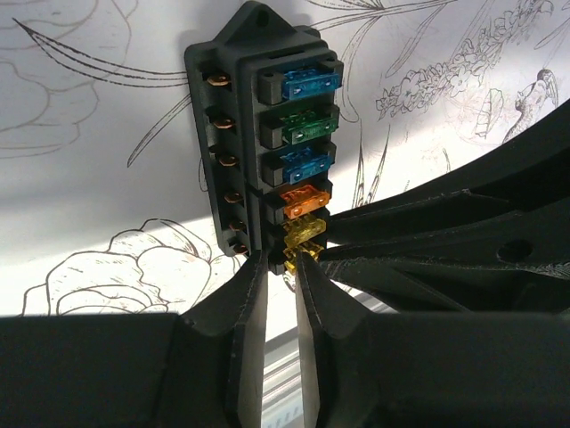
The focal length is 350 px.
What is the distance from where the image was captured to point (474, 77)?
22.7 cm

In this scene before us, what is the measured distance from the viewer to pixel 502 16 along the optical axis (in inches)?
8.24

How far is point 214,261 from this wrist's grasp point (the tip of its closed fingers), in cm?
3.9

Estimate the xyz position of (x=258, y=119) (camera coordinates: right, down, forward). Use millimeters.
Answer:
(-9, -31, 112)

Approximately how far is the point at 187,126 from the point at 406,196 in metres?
0.09

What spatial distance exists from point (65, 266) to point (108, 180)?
38 mm

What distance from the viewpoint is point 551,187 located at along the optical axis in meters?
0.12

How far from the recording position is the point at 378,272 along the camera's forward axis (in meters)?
0.15

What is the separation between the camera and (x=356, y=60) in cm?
15.9

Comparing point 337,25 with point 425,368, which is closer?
point 425,368

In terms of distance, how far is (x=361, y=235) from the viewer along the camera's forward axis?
0.17m

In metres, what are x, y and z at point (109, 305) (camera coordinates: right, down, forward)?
(-0.077, 0.039, 0.151)

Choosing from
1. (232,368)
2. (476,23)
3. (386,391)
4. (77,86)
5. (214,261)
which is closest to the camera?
(386,391)

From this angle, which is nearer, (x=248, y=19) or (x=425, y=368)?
(x=425, y=368)

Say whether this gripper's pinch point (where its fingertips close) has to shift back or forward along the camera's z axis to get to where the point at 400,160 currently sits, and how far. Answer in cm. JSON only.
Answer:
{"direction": "forward", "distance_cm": 7.8}

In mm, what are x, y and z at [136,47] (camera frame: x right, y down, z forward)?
(-45, -51, 105)

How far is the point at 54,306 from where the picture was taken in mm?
135

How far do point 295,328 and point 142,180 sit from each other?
18.2cm

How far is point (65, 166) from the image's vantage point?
0.11 m

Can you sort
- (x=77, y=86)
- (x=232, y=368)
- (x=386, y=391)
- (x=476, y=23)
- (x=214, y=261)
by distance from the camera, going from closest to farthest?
(x=386, y=391) < (x=232, y=368) < (x=77, y=86) < (x=214, y=261) < (x=476, y=23)

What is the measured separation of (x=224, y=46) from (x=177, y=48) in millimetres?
15

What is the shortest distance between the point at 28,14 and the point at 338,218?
0.426 ft

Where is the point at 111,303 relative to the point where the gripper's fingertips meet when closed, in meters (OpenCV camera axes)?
(-0.070, 0.021, 0.001)

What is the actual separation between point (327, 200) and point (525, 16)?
203 mm

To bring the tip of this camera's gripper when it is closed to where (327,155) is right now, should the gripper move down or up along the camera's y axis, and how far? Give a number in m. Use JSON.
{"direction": "up", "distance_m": 0.040}

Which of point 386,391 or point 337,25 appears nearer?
point 386,391

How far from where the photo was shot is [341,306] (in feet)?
0.28
